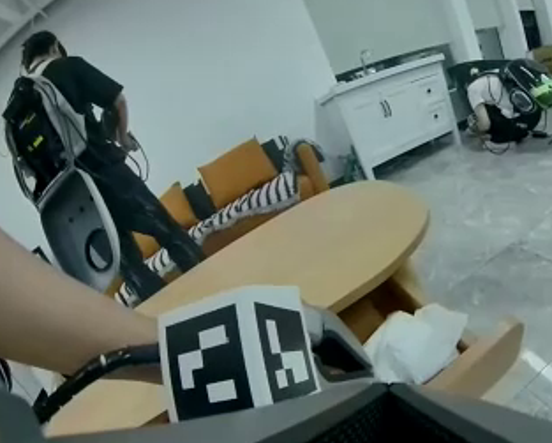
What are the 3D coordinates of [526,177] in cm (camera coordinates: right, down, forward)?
(119.7, -27.1, 93.1)

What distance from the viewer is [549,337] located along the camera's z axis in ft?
1.15

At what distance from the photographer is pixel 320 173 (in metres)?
1.69

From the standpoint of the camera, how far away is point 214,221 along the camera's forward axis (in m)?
1.77

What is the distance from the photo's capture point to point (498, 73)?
1.19m

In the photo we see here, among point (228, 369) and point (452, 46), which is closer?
point (228, 369)

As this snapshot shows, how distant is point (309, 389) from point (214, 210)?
2159 mm

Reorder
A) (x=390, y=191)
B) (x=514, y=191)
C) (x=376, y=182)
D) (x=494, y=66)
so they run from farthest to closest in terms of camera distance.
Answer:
(x=494, y=66) > (x=514, y=191) > (x=376, y=182) > (x=390, y=191)

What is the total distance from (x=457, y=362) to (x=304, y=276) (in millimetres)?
248

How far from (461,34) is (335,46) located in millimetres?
1350

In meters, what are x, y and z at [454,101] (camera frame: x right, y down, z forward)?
(1.646, -1.283, 2.169)

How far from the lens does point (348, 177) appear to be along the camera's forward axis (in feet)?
6.89

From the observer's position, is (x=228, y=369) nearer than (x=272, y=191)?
Yes

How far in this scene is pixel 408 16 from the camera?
2.10 metres

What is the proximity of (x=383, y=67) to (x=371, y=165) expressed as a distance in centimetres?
115.2

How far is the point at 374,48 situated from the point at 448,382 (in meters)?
2.76

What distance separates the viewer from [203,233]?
1736mm

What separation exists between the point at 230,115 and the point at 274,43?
0.66m

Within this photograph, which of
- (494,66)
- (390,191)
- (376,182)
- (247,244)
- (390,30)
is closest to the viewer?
(390,191)

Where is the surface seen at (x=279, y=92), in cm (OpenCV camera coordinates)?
(-2.1, -102.2, 214.9)

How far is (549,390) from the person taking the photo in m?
0.27

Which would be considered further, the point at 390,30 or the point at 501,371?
the point at 390,30

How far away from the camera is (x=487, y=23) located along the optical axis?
2091 mm
